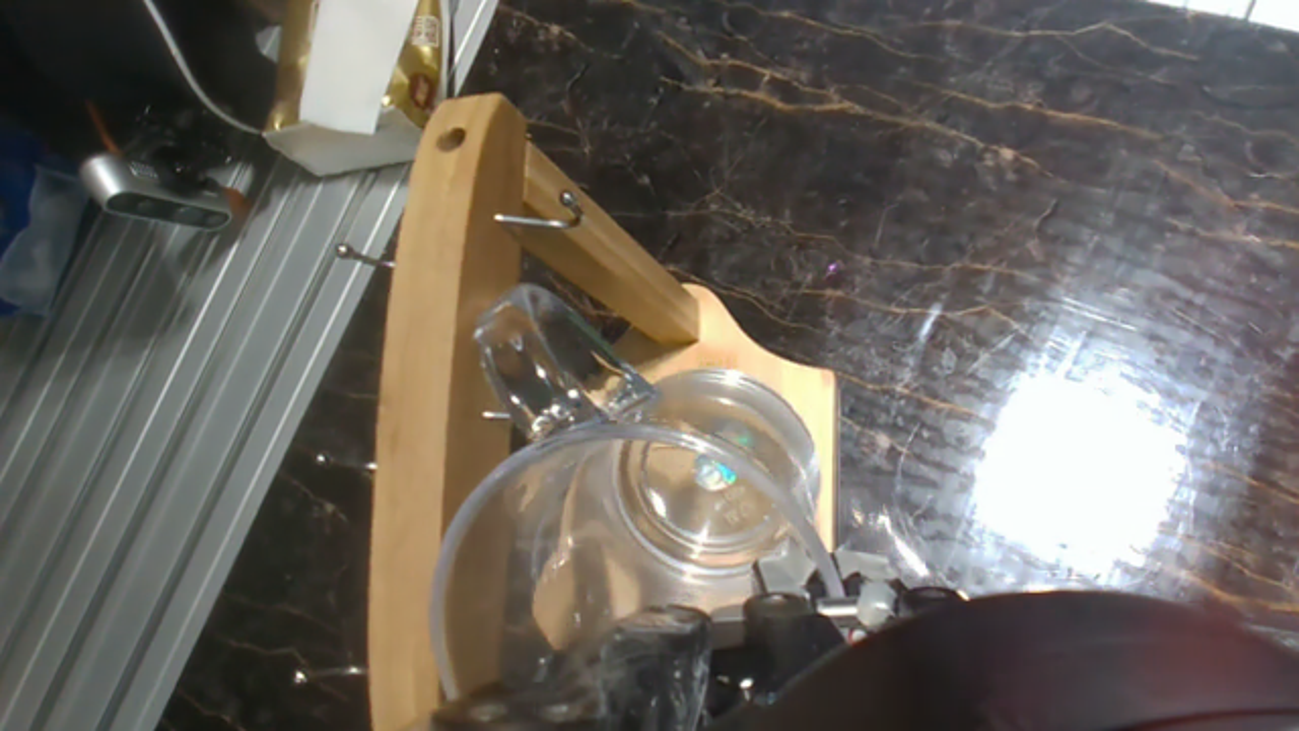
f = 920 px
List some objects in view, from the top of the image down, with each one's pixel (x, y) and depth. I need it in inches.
1. silver electronic device: [124, 187]; 18.7 in
2. wooden cup rack: [482, 195]; 10.0 in
3. blue plastic bag: [43, 204]; 22.3 in

